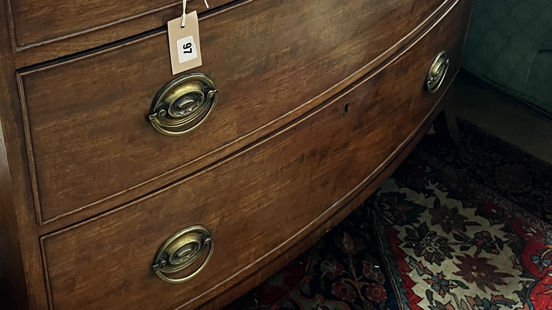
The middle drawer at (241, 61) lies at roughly 1.46 metres from the camera.
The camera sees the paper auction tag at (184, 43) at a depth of 1.38 metres.
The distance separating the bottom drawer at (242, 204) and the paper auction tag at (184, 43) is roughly 0.32 metres.
